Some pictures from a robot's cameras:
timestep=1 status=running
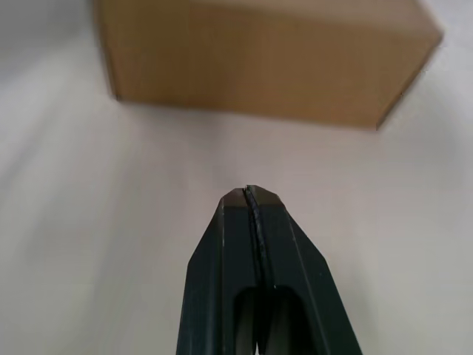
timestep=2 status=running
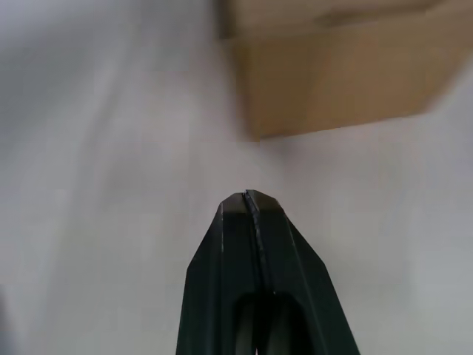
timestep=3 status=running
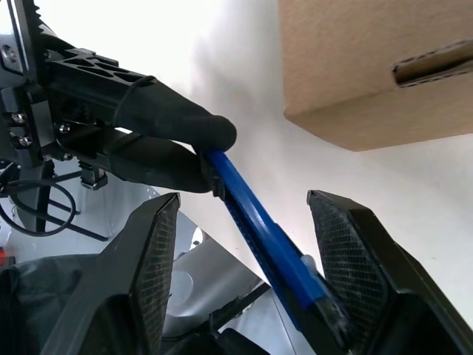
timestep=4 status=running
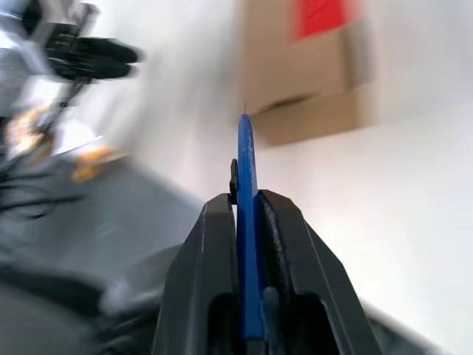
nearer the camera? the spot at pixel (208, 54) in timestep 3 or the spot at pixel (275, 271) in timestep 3 the spot at pixel (275, 271) in timestep 3
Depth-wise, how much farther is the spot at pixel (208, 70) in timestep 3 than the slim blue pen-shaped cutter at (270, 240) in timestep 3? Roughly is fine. 13 cm
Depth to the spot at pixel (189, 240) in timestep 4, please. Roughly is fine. 7 cm
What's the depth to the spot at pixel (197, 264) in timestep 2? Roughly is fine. 6 cm
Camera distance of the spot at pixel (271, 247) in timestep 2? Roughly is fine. 6 cm
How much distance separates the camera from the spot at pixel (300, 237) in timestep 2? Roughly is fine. 7 cm
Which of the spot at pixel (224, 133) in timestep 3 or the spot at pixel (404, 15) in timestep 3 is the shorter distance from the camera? the spot at pixel (404, 15) in timestep 3
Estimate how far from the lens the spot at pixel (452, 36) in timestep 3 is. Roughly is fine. 6 cm
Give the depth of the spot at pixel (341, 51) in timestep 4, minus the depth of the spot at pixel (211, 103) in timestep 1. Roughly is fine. 3 cm
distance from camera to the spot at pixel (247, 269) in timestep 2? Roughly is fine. 6 cm
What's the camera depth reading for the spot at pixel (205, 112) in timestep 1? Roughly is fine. 16 cm
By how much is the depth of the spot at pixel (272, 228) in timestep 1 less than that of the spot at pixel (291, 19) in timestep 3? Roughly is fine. 2 cm
